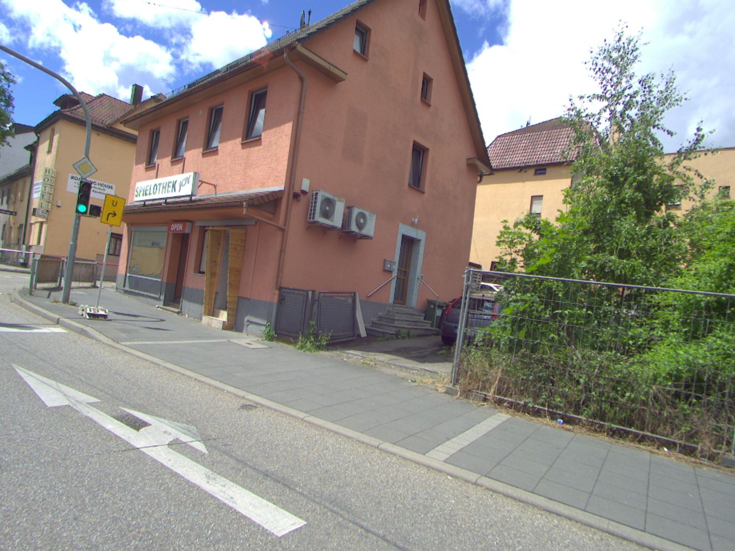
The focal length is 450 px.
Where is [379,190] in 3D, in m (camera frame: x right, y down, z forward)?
(0.34, -2.33, 13.08)

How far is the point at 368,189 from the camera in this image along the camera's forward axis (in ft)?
41.8

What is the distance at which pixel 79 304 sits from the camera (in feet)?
39.8

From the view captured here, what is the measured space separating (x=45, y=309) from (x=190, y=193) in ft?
14.2

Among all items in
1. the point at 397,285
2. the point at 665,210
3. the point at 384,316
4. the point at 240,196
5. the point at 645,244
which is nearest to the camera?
the point at 645,244

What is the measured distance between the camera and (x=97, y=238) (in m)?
26.6

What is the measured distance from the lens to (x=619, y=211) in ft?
27.7

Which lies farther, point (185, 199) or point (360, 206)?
point (185, 199)

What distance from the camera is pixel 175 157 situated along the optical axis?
15076 mm

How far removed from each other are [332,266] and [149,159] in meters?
9.35

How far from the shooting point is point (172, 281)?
14270mm

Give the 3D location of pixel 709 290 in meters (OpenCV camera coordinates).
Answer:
(4.69, 0.21, 6.39)

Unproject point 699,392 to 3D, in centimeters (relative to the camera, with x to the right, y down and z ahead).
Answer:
(426, 145, 594)

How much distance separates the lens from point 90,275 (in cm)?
1775

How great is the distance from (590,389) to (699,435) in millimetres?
1277

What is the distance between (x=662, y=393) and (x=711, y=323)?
1344 mm

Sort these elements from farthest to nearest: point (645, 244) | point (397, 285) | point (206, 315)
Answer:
point (397, 285) > point (206, 315) > point (645, 244)

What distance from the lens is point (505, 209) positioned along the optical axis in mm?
34186

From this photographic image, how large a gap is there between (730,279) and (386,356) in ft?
19.8

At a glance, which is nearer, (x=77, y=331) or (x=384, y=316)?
(x=77, y=331)

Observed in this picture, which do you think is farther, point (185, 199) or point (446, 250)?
point (446, 250)

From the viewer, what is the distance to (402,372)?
335 inches

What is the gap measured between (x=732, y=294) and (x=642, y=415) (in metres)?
1.93
